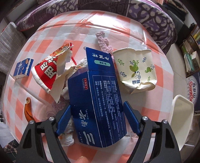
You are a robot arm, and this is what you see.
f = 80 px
Looking at this photo, is the blue toothpaste box @ (96, 100) farther from the camera than the spot at pixel (114, 73)? Answer yes or no.

No.

Let me know whether the crumpled paper cup @ (136, 70) is farther from the camera than 7 centimetres. Answer yes or no.

Yes.

Is the camera more than 10 centimetres away from the spot at pixel (73, 60)? Answer yes or no.

Yes.

